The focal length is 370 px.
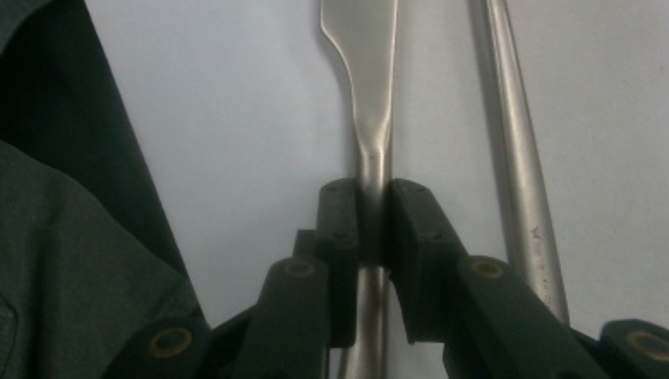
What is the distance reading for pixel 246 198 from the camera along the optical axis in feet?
0.379

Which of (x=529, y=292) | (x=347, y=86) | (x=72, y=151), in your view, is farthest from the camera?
(x=72, y=151)

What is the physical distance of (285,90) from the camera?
113mm

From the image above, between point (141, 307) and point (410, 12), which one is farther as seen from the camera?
point (141, 307)

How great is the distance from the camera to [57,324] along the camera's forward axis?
174 millimetres

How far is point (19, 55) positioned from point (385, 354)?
0.191 metres

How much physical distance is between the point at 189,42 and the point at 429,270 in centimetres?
9.6

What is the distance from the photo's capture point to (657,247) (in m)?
0.112

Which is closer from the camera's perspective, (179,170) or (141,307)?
(179,170)

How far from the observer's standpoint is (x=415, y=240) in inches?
2.93

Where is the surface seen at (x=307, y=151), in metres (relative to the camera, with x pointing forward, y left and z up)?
(0.114, 0.008, 0.012)

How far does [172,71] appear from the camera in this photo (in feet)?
0.372

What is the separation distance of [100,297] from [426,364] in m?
0.152

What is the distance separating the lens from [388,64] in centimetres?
9.3

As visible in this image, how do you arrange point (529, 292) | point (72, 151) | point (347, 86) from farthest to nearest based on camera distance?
point (72, 151)
point (347, 86)
point (529, 292)

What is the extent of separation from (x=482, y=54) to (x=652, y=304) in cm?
9.3

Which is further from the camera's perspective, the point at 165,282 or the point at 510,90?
the point at 165,282

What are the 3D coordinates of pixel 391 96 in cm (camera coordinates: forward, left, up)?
(10.0, -1.6, 2.5)

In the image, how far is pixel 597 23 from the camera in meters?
0.108

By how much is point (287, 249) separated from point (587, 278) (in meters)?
0.093

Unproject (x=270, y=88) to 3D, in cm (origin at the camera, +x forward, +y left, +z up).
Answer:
(11.3, 1.9, 3.1)

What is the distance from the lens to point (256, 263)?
11.7 centimetres
